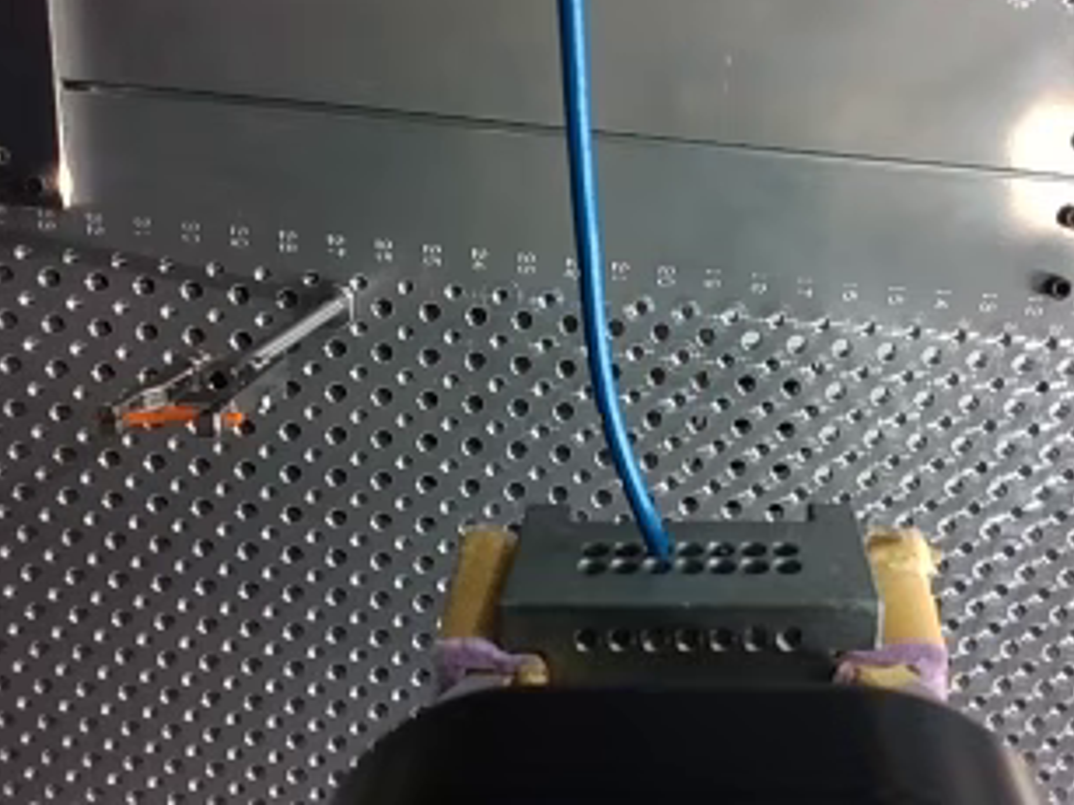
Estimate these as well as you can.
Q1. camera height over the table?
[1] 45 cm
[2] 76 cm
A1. [1]

